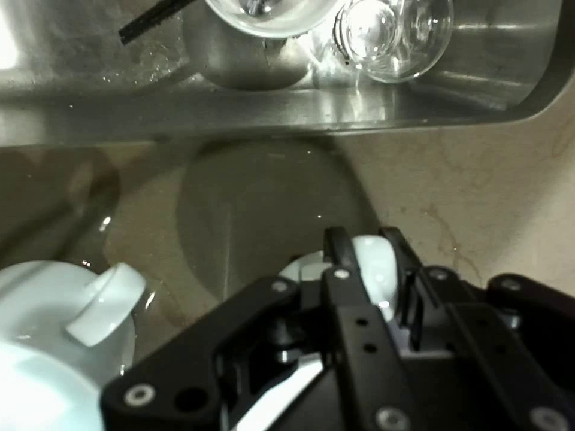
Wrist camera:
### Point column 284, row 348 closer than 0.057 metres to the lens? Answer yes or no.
no

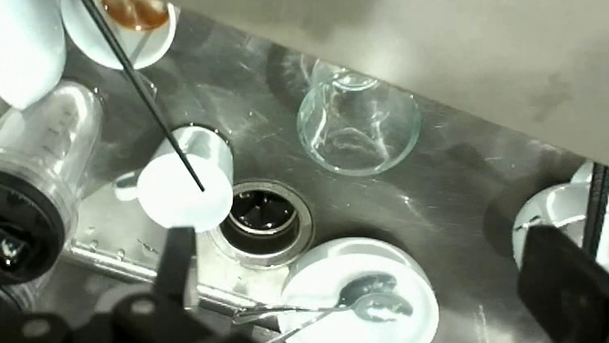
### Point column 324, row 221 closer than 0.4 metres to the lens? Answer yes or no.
no

